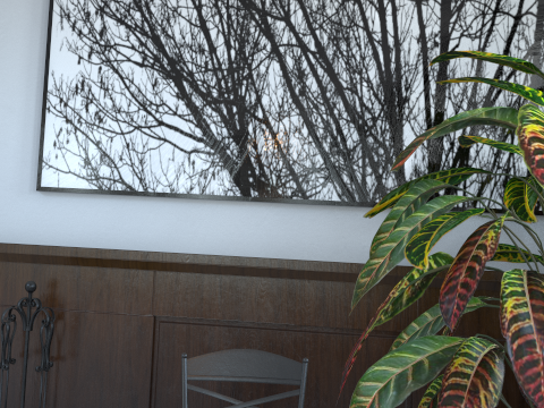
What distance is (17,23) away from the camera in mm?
5117

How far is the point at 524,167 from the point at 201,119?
1573 millimetres

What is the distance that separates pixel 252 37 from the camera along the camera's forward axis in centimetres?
503

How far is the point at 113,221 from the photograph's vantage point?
16.6ft

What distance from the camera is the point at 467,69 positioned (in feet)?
16.3

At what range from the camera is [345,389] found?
16.4ft

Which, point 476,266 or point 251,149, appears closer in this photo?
point 476,266

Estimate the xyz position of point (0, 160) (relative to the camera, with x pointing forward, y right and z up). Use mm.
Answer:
(5091, -1401, 221)

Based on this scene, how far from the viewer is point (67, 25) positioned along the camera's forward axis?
507cm

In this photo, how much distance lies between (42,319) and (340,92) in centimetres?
187

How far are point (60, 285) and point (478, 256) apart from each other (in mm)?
2344

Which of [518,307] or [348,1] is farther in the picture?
[348,1]

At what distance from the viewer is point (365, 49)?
500 centimetres

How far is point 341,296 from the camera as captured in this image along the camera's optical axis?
16.3 ft

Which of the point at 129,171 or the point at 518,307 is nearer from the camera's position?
the point at 518,307

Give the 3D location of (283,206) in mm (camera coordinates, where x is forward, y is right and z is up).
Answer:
(5023, 56, -12)

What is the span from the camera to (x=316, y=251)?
5.01 metres

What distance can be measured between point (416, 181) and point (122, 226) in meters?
1.53

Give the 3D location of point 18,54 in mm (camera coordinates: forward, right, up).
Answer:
(5108, -1320, 774)

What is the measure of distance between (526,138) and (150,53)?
2.39 meters

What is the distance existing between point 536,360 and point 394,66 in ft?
6.79
